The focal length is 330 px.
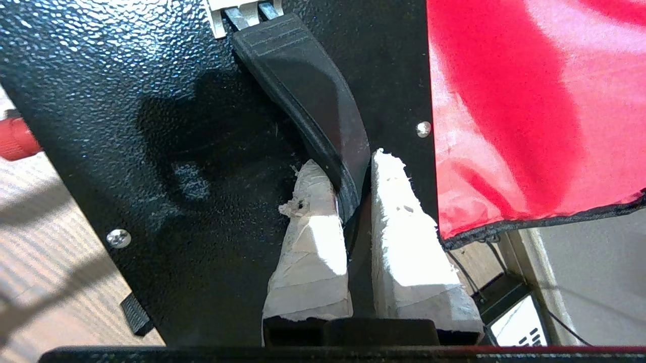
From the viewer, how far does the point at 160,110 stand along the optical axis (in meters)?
0.132

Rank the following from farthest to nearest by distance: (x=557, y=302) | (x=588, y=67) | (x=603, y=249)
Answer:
(x=557, y=302) → (x=603, y=249) → (x=588, y=67)

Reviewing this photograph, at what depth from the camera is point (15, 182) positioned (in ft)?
1.074

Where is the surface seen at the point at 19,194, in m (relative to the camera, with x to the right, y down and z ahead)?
(-0.311, 0.011, 0.330)

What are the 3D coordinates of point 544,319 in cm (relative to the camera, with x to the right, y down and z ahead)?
(33.9, 21.0, 50.0)

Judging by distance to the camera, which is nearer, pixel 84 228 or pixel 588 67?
pixel 588 67

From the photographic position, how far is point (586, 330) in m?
0.431

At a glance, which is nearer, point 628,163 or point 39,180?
point 628,163

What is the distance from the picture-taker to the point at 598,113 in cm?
22.9

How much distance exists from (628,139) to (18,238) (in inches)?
21.79

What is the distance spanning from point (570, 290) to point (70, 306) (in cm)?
59.7

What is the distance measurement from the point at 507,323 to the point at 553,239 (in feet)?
0.608

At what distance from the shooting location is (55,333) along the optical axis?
35.8 centimetres

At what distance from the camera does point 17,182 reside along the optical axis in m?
0.328

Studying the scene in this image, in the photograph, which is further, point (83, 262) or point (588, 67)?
point (83, 262)

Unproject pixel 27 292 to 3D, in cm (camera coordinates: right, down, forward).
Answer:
(-31.7, 11.6, 34.4)

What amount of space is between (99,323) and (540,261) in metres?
0.551

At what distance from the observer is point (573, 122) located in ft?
0.755

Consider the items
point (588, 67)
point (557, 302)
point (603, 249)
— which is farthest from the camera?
point (557, 302)

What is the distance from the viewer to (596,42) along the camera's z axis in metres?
0.210

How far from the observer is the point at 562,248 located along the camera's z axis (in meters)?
0.378

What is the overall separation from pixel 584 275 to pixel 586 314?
0.081 m

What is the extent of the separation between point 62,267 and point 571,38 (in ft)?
1.649
